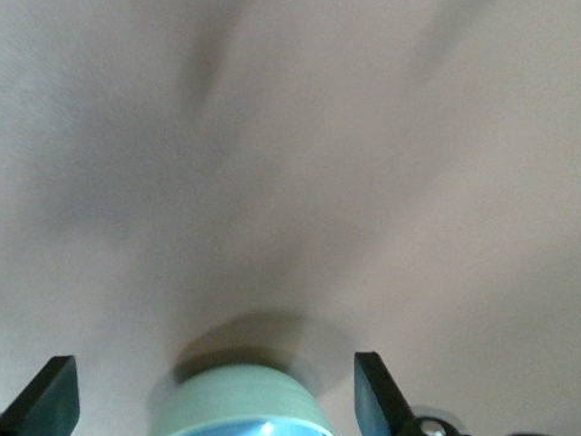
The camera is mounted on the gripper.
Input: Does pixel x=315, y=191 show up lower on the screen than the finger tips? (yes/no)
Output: no
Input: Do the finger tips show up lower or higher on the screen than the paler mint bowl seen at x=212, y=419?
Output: higher
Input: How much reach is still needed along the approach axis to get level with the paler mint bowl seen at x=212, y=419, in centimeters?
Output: 11.2 centimeters
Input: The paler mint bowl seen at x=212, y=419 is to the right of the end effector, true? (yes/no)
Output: no
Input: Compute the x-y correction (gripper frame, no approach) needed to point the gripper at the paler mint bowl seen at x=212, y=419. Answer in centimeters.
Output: left: 1.0 centimeters, down: 9.6 centimeters
